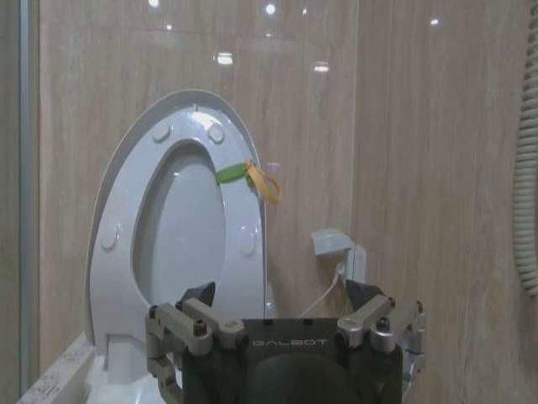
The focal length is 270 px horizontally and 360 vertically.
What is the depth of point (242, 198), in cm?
59.9
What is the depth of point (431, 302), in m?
0.48
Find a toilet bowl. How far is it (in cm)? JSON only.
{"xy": [172, 231], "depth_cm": 64.7}
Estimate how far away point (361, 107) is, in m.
0.87
